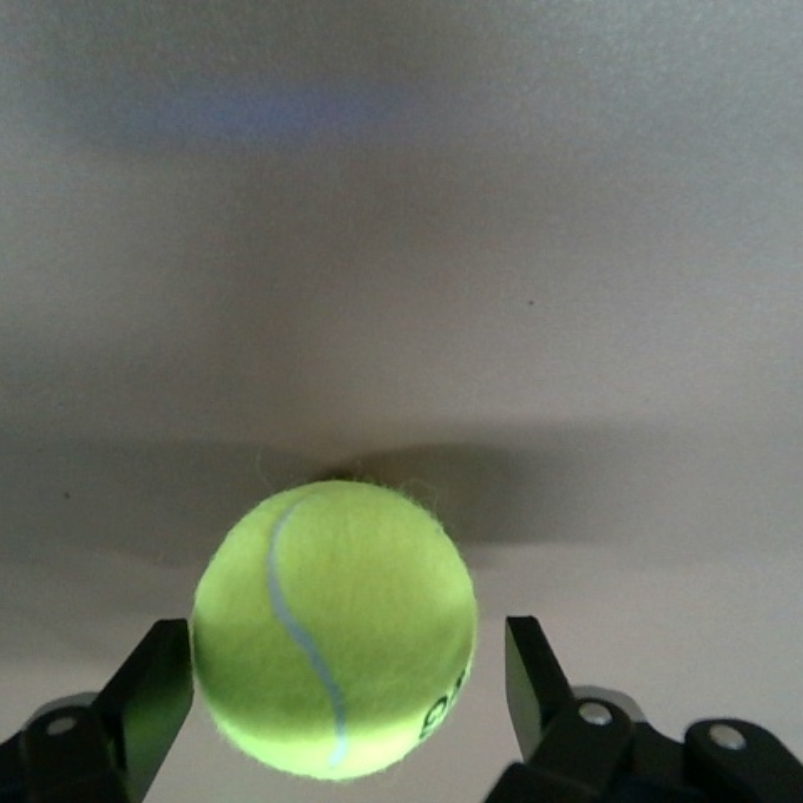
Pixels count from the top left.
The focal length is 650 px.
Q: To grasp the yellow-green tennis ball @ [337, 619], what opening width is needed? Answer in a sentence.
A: The width of the yellow-green tennis ball @ [337, 619] is 6.2 centimetres.
